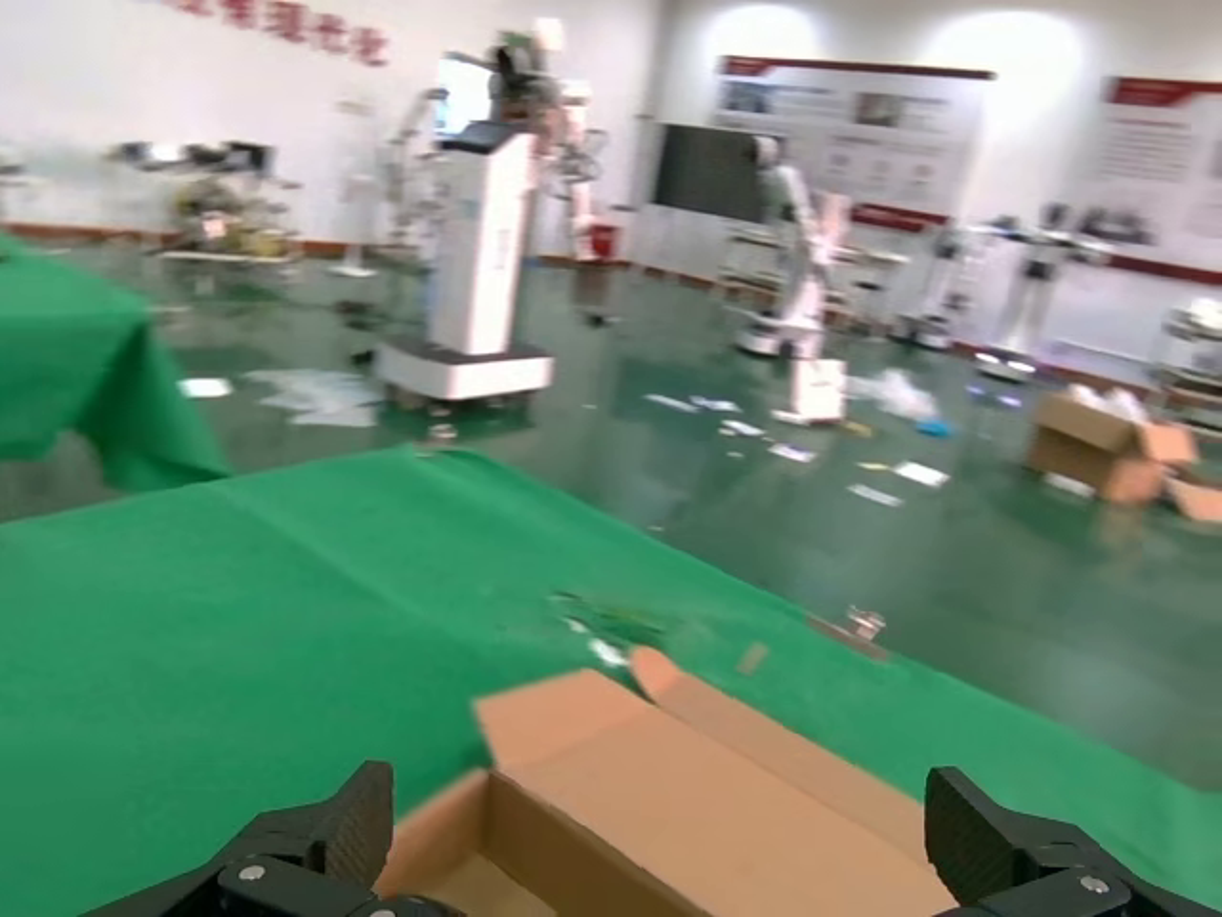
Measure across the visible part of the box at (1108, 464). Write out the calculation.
True size: about 37.7 cm
Edges: (1099, 496), (1121, 419)
Apparent size = sqrt((1121 - 1099)^2 + (496 - 419)^2) = 80 px
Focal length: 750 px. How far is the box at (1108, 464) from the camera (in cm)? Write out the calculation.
Distance = focal length * true size / apparent size = 750 * 37.7 / 80 = 353.4 cm
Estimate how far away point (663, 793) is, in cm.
40.7
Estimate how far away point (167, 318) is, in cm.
369.3
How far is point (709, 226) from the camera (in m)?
6.280
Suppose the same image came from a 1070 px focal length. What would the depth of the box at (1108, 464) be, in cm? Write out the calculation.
Distance = focal length * true size / apparent size = 1070 * 37.7 / 80 = 504.2 cm
